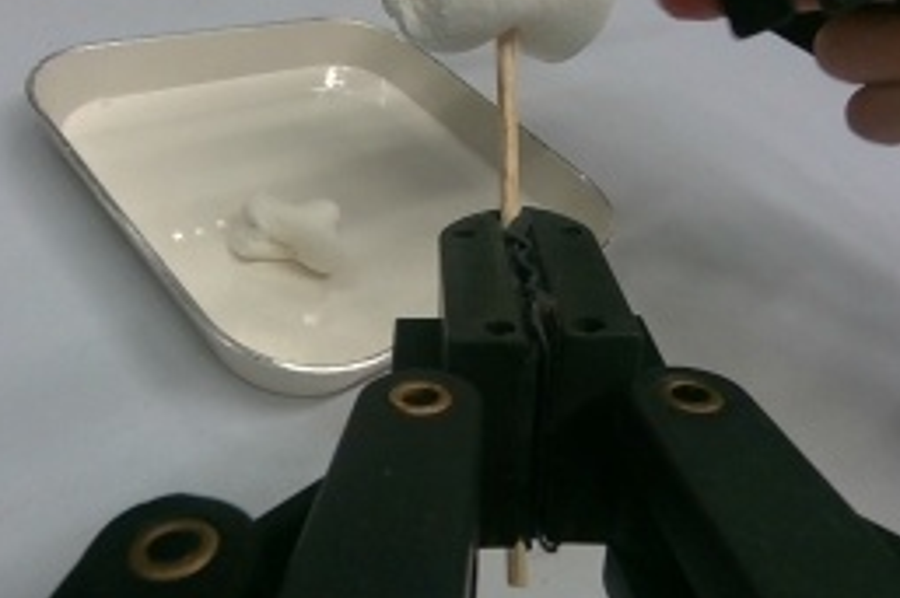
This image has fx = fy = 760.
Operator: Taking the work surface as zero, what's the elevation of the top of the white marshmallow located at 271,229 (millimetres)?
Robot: It reaches 22 mm.
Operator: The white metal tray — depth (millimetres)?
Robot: Its depth is about 250 mm.
